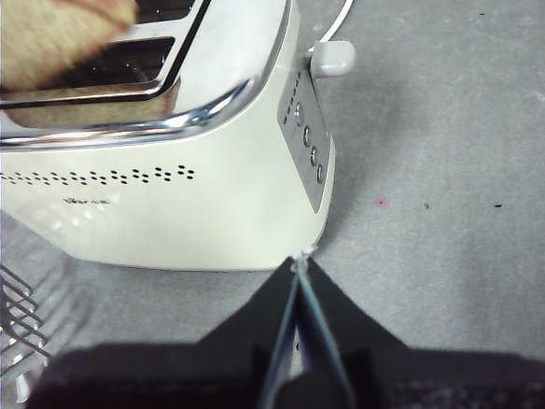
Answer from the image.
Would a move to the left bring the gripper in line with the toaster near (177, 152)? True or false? True
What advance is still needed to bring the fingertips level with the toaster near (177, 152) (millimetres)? 86 millimetres more.
